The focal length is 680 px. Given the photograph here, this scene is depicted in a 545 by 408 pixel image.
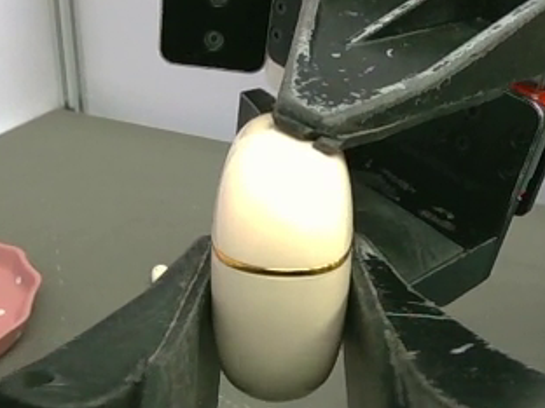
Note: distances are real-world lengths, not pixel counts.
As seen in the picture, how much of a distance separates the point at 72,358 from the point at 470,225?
0.425ft

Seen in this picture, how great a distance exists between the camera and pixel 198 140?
2.854 ft

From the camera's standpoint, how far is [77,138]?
2.846 feet

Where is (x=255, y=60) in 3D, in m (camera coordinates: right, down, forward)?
(-0.006, -0.054, 0.253)

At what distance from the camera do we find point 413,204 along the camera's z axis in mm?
193

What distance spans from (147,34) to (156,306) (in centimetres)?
86.6

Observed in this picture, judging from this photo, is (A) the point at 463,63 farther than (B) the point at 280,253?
Yes

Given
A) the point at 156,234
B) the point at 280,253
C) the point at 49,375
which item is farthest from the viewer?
the point at 156,234

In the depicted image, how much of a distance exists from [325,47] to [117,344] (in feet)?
0.250

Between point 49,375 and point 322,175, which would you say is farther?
point 322,175

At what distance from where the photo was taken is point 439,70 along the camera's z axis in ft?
0.423

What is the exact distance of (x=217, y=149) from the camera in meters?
0.842

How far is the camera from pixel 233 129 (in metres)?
0.922

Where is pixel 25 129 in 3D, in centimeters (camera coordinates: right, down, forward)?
(-32.3, -9.7, 88.7)

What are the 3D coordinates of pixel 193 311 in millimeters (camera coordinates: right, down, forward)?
(-12, 16, 103)

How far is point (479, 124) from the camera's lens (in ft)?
0.586

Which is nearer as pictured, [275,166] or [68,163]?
[275,166]

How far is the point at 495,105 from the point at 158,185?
1.991ft

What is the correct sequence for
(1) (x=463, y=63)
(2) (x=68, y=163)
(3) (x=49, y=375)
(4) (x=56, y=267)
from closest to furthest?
(3) (x=49, y=375), (1) (x=463, y=63), (4) (x=56, y=267), (2) (x=68, y=163)

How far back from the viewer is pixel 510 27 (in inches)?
5.37

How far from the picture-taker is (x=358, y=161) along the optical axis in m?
0.207

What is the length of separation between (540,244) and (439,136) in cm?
51.5

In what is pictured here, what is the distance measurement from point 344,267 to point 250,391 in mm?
27
